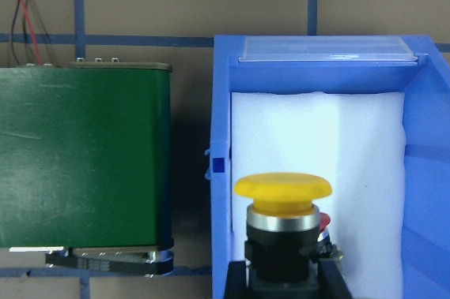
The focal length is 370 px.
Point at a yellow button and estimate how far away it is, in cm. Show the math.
Pixel: (280, 194)
Endpoints: (238, 194), (329, 194)
Span in the image = 329 - 238 = 91 px
Physical span ≈ 3.8 cm
Distance from the camera = focal length · physical span / span in the image = 370 · 3.8 / 91 = 15.5 cm
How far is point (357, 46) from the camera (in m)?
0.33
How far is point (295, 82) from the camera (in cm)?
34.3
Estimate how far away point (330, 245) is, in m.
0.34
